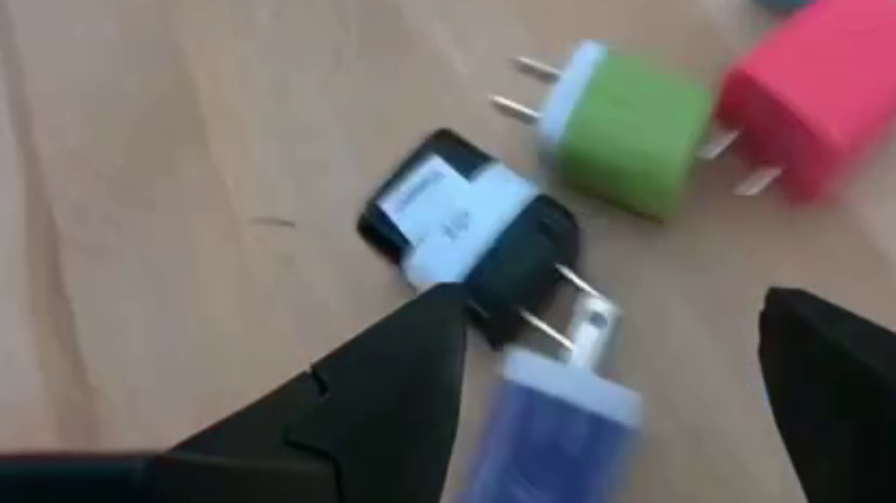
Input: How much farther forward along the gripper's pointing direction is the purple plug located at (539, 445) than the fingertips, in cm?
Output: 0.7 centimeters along the approach axis.
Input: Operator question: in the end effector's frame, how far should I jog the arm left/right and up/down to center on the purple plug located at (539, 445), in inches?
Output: The gripper should go 0.4 inches left and 1.2 inches down.
